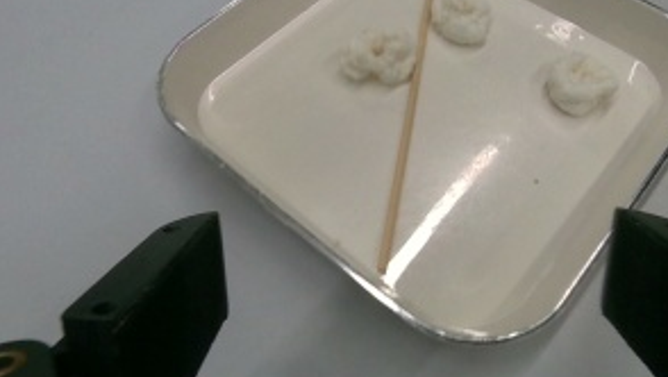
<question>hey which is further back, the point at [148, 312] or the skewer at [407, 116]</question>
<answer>the skewer at [407, 116]</answer>
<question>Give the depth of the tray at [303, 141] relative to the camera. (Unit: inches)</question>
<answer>about 6.9 inches</answer>
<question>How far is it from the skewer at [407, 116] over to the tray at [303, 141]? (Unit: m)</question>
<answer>about 0.038 meters</answer>
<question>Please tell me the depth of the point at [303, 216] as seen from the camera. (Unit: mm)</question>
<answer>about 160 millimeters</answer>
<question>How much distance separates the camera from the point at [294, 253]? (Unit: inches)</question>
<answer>about 6.1 inches</answer>
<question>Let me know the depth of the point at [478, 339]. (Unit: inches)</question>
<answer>about 4.8 inches</answer>
